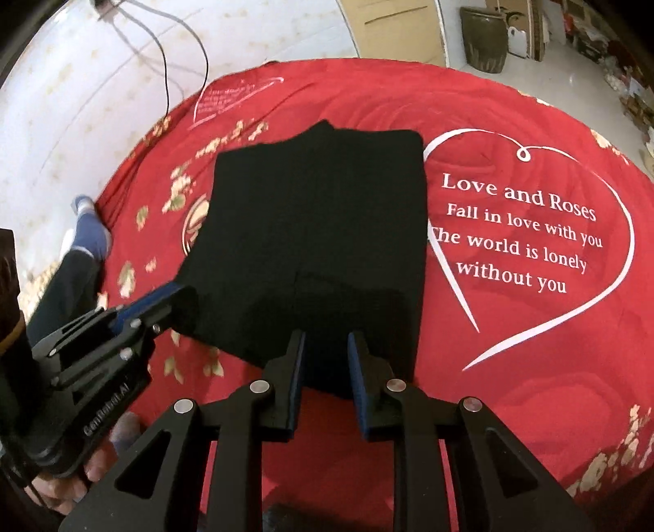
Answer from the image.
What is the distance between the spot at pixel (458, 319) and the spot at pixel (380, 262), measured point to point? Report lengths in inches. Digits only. 2.4
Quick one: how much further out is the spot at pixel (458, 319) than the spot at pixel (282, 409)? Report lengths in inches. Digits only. 2.6
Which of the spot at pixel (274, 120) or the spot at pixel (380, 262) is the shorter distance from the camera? spot at pixel (380, 262)
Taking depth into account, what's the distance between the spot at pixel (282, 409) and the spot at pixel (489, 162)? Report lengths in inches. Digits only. 8.7
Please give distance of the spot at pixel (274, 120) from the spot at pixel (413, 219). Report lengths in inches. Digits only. 10.0
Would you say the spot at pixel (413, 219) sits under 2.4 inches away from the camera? Nope.
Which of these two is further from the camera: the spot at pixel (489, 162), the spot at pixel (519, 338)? spot at pixel (489, 162)
